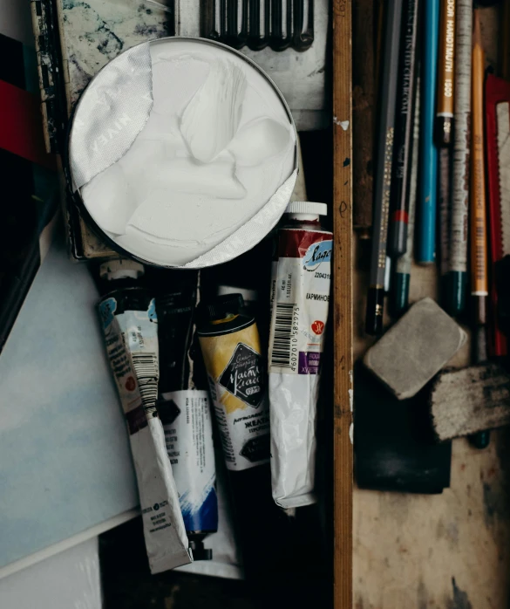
how far away is the gray eraser block near [415, 348] from the camera in this shot
(Unit: centimeters) A rough figure will do.
44 cm
Depth estimate for the colored pencil near [478, 180], please. (Unit: centimeters) A rough figure will do.
44 cm
How much distance lies between the black paint tube near [242, 430] and the colored pencil near [478, 180], point to point? (Unit: centimeters) A rough figure will do.
18 cm
depth from camera for the black paint tube near [242, 430]
(Unit: centimeters) A rough figure will do.
40 cm
What is the distance between the gray eraser block near [415, 348] and the paint tube with crimped end near [298, 351], measured point to point? (Unit: centimeters) A rough figure will do.
8 cm
Where along the depth axis is pixel [89, 376], counting from the camera? (Unit: centimeters) A rough figure will do.
41 cm
